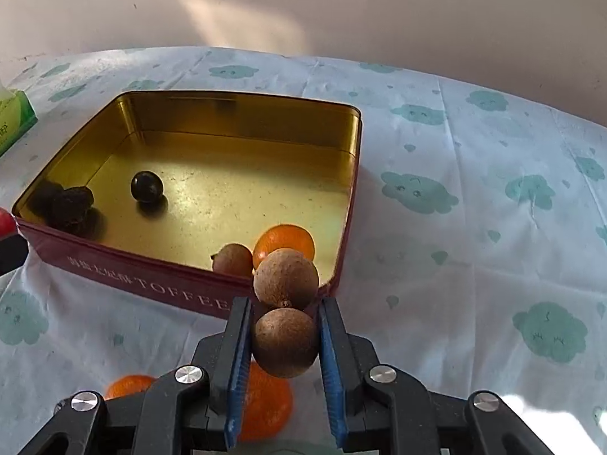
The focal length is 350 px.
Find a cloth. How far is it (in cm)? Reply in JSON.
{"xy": [525, 255], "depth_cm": 21.8}
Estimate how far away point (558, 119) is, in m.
0.362
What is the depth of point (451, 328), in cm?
18.8
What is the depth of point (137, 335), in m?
0.192
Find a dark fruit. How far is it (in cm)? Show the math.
Location: (146, 187)
Edge pixels: (146, 170), (146, 205)
Span in pixels = 205 - 170 = 35 px
Physical span ≈ 2.7 cm
Depth = focal length × physical span / span in pixels = 350 × 2.7 / 35 = 27.0 cm
